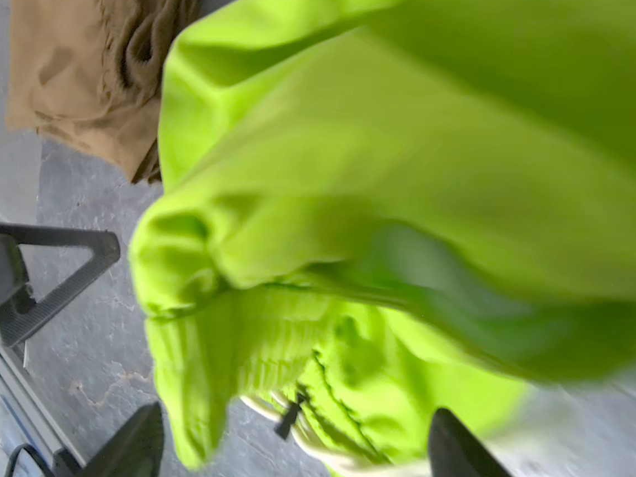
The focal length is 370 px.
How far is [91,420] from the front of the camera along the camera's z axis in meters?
0.41

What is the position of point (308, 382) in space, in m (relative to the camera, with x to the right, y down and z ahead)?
(-0.006, 0.074, 0.214)

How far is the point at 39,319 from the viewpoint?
0.20 metres

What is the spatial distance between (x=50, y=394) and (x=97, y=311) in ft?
0.55

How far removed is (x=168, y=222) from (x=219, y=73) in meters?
0.07

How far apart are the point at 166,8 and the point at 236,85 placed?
0.570 feet

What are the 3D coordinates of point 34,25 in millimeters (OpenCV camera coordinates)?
(-304, -213, 368)

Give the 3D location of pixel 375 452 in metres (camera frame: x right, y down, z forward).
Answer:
(0.027, 0.096, 0.191)

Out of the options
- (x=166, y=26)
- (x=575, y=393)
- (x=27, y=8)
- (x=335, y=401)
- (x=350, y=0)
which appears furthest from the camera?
(x=27, y=8)

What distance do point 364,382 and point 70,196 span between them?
15.19 inches

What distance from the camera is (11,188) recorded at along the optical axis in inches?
19.58

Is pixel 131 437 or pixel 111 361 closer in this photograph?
pixel 131 437

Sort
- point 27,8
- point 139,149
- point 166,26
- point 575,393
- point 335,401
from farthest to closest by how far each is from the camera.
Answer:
point 27,8, point 139,149, point 166,26, point 335,401, point 575,393

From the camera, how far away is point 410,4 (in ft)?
0.42

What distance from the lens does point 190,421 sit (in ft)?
0.41

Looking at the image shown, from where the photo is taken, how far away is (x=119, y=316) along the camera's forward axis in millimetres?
364

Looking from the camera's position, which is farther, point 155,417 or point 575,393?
point 575,393

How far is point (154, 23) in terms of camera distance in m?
0.25

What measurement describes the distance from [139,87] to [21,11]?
0.23 metres

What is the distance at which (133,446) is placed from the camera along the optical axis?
0.259ft

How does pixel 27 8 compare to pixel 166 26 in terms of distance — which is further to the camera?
pixel 27 8

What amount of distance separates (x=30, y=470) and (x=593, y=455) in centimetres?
58.4

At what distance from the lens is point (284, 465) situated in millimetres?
266
